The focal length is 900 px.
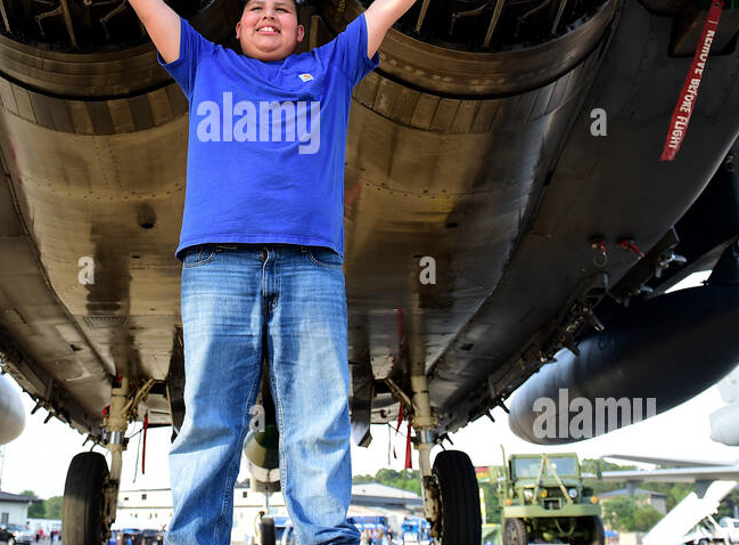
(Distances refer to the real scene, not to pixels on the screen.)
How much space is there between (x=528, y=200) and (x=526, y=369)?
9.86ft

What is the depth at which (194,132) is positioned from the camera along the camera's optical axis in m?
2.45

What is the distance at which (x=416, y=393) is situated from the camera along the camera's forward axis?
7644 mm

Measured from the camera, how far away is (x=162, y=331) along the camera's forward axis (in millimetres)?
6365

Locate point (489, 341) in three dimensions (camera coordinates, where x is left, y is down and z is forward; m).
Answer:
(-0.89, 0.51, 7.11)

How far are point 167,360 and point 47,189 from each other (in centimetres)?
349

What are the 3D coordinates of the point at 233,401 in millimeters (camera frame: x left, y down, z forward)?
(354, 332, 2344)

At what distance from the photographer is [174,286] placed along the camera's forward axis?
5.33m

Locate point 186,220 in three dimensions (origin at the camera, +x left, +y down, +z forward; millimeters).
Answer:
(501, -141, 2407)

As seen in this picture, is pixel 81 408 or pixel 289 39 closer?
pixel 289 39

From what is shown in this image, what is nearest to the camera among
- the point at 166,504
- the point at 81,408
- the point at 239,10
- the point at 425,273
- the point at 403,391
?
the point at 239,10

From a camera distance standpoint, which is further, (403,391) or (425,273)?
(403,391)

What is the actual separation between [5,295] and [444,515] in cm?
439

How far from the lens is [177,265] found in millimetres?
4945

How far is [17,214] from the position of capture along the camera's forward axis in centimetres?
471

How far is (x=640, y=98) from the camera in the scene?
4273 mm

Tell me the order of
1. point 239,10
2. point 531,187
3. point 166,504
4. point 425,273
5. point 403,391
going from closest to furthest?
point 239,10 → point 531,187 → point 425,273 → point 403,391 → point 166,504

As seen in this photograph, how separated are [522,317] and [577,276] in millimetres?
905

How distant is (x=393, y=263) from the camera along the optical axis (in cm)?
494

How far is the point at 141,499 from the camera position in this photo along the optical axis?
1810 inches

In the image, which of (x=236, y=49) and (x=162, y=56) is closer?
(x=162, y=56)

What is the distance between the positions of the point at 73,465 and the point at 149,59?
233 inches

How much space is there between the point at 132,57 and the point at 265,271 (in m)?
1.40
